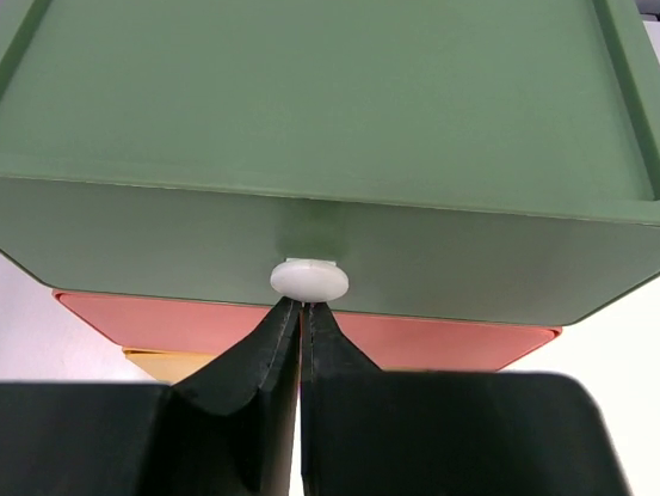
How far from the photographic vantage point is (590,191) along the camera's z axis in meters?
0.109

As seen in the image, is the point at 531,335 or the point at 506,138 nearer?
the point at 506,138

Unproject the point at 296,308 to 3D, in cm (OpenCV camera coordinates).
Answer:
(-0.9, 1.7, 12.9)

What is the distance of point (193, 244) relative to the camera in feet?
0.394

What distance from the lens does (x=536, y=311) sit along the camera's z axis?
146 millimetres

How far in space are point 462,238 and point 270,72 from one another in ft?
0.211

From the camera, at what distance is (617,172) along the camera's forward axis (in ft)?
0.368

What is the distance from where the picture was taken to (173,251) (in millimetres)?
124

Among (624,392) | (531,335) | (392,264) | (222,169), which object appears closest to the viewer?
(222,169)

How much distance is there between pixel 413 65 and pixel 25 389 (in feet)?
0.384

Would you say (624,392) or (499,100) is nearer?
(499,100)

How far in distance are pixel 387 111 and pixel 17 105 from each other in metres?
0.091

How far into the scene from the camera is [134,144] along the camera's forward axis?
0.108 m

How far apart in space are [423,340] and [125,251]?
111mm

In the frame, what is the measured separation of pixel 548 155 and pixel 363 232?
4.8cm

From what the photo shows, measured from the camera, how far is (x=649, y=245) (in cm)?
10.9

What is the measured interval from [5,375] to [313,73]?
0.285m

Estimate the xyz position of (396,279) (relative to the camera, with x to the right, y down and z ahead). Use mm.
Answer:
(19, 9, 131)

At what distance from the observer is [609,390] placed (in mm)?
305

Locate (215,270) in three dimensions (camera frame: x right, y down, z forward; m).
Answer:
(-0.033, 0.007, 0.134)

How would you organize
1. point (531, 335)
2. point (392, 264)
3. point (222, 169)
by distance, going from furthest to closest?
point (531, 335) > point (392, 264) > point (222, 169)

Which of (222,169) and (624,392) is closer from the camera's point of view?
(222,169)

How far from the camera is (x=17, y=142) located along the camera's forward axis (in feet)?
0.352
